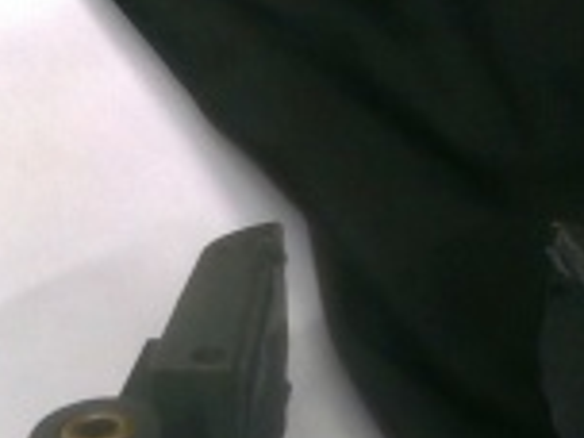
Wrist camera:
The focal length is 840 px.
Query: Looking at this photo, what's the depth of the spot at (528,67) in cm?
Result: The depth is 14.9cm.
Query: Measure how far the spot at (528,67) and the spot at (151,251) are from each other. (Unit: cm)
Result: Somewhere around 7.4cm.
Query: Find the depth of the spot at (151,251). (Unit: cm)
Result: The camera is 13.2cm from the spot at (151,251).
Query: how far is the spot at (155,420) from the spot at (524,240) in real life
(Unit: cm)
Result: roughly 7.3cm
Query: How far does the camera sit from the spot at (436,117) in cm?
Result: Close to 13.7cm.
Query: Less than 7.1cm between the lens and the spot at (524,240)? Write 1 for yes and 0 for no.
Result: 0
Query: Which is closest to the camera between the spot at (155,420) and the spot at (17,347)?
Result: The spot at (155,420), it seems.
